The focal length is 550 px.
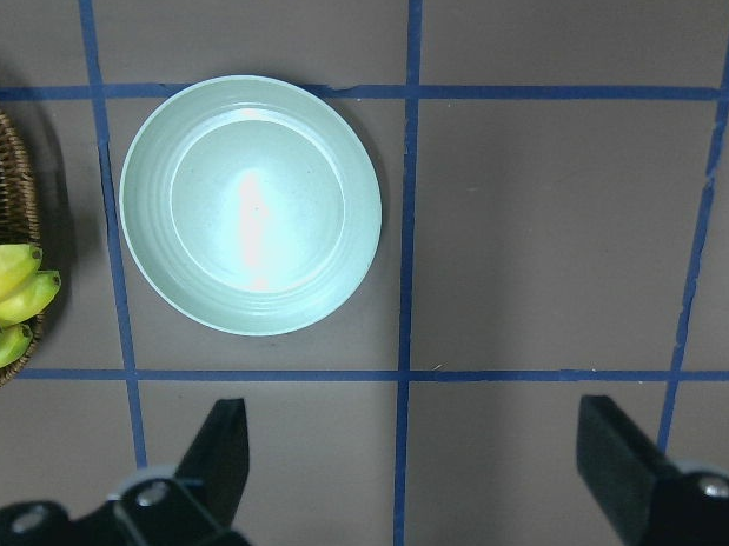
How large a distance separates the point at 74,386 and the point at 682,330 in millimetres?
534

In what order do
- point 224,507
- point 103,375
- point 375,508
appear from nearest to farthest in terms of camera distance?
1. point 224,507
2. point 103,375
3. point 375,508

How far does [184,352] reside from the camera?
0.480 meters

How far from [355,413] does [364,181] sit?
21.1cm

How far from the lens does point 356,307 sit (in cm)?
46.7

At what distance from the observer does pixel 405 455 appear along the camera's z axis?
509 mm

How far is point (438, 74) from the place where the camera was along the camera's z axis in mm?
413

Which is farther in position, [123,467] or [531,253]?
[123,467]

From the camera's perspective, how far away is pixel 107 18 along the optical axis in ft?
1.325

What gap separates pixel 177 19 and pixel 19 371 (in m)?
0.329

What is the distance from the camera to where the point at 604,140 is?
0.425 metres

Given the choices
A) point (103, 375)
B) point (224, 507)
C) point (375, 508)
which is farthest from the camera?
point (375, 508)

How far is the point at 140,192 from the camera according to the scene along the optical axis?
1.385ft

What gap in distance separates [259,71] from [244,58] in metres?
0.014

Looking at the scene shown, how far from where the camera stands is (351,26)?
0.404m

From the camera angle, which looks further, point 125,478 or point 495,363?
point 125,478

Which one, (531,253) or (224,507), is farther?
(531,253)

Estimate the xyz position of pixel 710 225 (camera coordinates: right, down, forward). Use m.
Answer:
(0.282, -0.039, 0.444)

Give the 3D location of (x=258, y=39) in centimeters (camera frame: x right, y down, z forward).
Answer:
(-7.8, -17.2, 40.7)

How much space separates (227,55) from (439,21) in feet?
0.519

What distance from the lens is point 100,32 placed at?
407 millimetres

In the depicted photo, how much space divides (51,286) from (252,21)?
0.240 m

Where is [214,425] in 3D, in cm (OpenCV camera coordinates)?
(-3.4, 3.5, 12.7)
